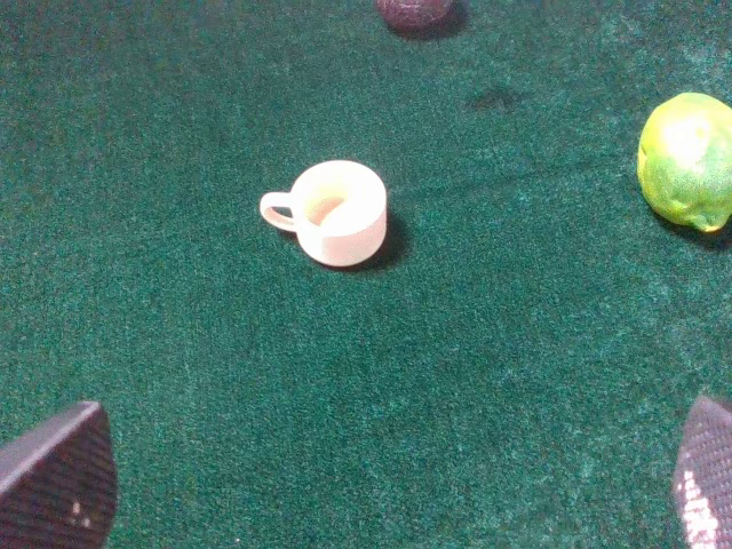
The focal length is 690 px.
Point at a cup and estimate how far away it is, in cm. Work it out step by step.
Pixel: (339, 214)
Opposite edges: (298, 178), (381, 246)
Apparent size = √((381 - 298)² + (246 - 178)²) = 107 px
True size ≈ 6.5 cm
Depth = focal length × true size / apparent size = 690 × 6.5 / 107 = 41.9 cm
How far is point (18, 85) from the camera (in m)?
0.532
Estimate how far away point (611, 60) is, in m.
0.518
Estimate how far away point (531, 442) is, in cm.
36.4
